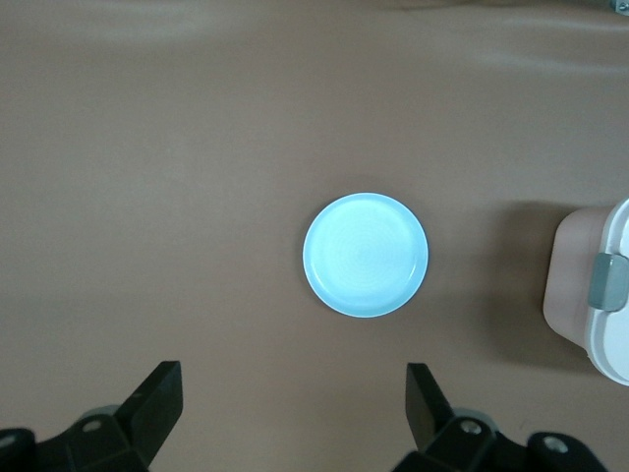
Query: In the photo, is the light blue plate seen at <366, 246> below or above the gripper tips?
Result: above
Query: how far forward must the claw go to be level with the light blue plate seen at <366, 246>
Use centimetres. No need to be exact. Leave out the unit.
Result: 42
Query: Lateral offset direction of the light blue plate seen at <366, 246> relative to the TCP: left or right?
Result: right
